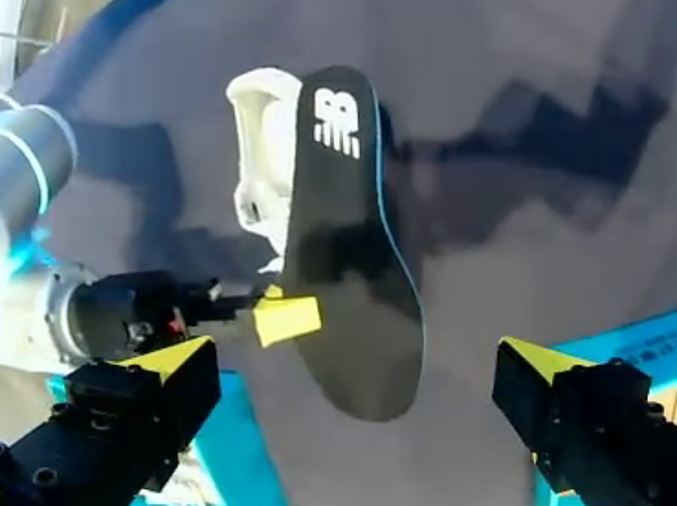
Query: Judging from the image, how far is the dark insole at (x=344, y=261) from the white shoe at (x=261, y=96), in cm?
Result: 20.3
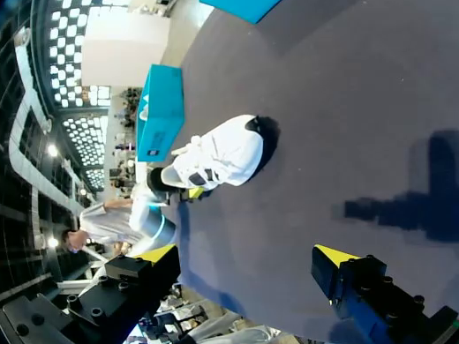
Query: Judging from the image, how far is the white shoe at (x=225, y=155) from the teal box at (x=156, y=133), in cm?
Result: 47.0
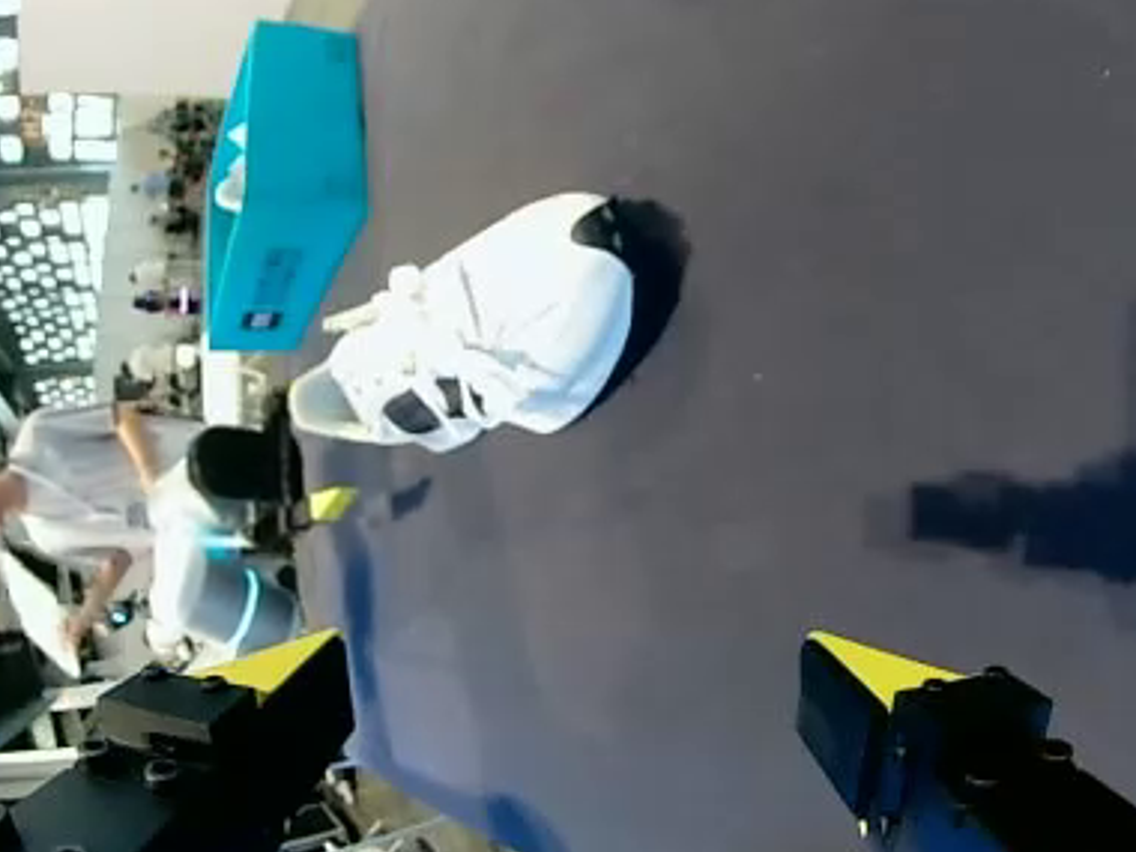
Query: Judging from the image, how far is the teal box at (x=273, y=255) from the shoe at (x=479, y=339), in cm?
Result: 45.3
